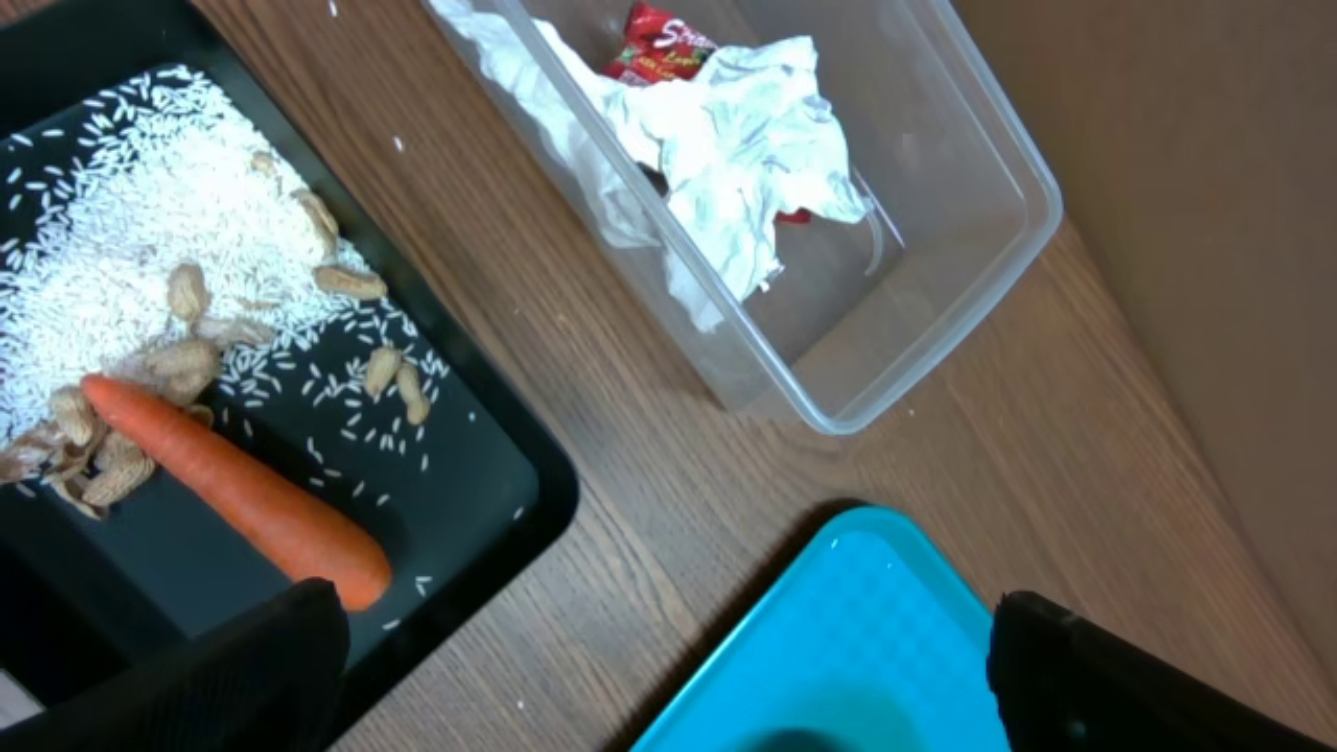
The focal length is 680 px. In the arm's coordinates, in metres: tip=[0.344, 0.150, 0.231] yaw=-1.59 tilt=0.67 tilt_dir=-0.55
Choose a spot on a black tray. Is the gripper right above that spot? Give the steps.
Black tray: pixel (128, 583)
Spot straight below the gripper: (476, 503)
Error right in the image ≈ -0.132 m
Error up in the image ≈ -0.030 m
Image right, in the arm's axes = (cos(yaw), sin(yaw)) = (cos(-1.59), sin(-1.59)) = (-0.019, -1.000)
Image up, in the arm's axes = (-sin(yaw), cos(yaw)) = (1.000, -0.019)
Move = error right × image right + error up × image up = -0.132 × (-0.019, -1.000) + (-0.030) × (1.000, -0.019) = (-0.027, 0.133) m
New position = tip + move = (0.344, 0.150) + (-0.027, 0.133) = (0.317, 0.283) m
Distance to move = √((-0.027)² + 0.133²) = 0.136 m
Lined up (within 0.02 m)? 0.136 ≥ 0.02, so no
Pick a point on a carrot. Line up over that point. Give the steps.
Carrot: pixel (308, 539)
Spot straight below the gripper: (476, 503)
Error right in the image ≈ -0.067 m
Error up in the image ≈ -0.011 m
Image right, in the arm's axes = (cos(yaw), sin(yaw)) = (cos(-1.59), sin(-1.59)) = (-0.019, -1.000)
Image up, in the arm's axes = (-sin(yaw), cos(yaw)) = (1.000, -0.019)
Move = error right × image right + error up × image up = -0.067 × (-0.019, -1.000) + (-0.011) × (1.000, -0.019) = (-0.010, 0.067) m
New position = tip + move = (0.344, 0.150) + (-0.010, 0.067) = (0.334, 0.217) m
Distance to move = √((-0.010)² + 0.067²) = 0.068 m
Lined up to begin with (within 0.02 m)? 0.068 ≥ 0.02, so no
